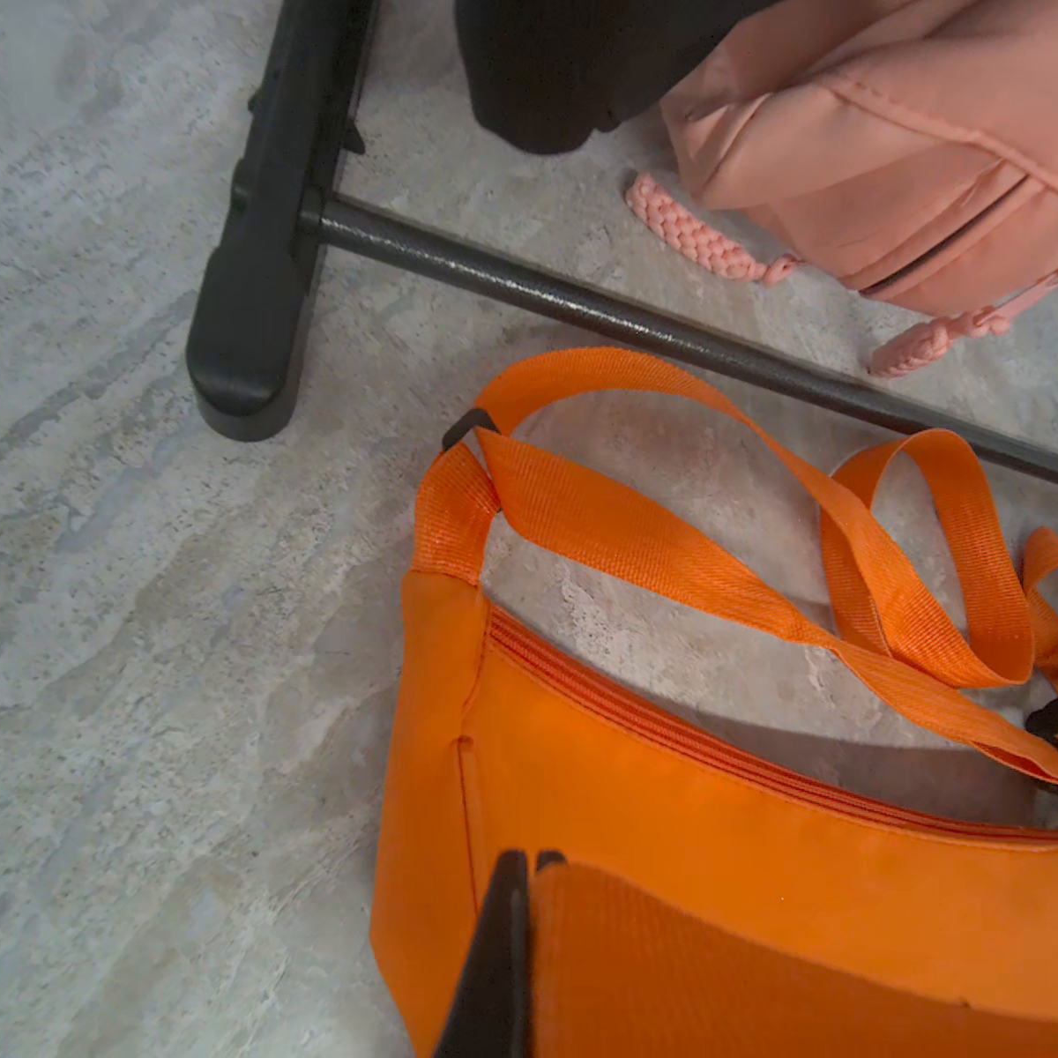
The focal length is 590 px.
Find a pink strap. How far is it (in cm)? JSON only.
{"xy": [652, 204], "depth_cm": 23.8}
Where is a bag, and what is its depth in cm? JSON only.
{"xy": [535, 758], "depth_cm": 18.0}
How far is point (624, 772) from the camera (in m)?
0.19
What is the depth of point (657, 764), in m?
0.20
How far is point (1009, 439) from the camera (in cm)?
29.5
